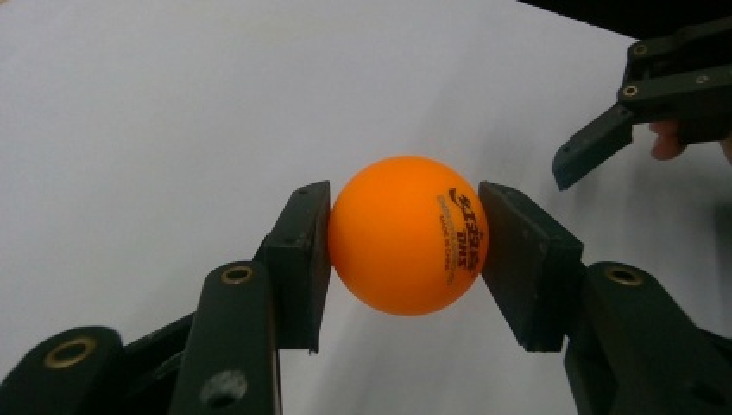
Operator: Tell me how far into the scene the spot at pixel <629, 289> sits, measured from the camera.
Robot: around 6.4 cm
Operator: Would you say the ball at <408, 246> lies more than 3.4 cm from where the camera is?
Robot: yes
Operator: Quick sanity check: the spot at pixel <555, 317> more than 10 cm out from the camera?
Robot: no
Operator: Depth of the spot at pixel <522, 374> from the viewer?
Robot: around 16.0 cm
